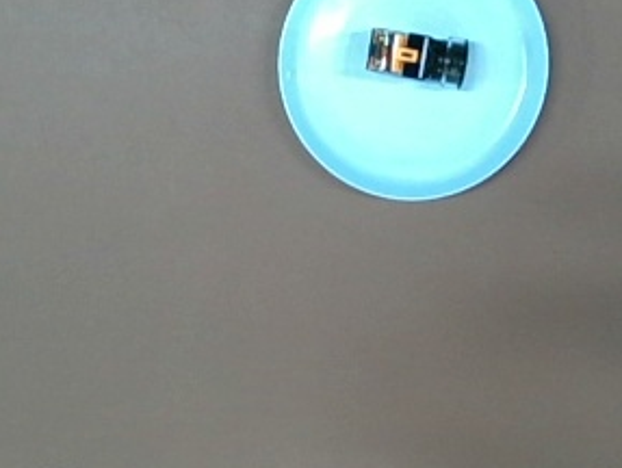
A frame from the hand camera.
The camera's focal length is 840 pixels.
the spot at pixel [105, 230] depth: 64.0 cm
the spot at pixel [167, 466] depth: 66.9 cm
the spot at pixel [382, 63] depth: 55.8 cm
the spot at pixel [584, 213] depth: 59.2 cm
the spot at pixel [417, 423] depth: 63.7 cm
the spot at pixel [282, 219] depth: 62.1 cm
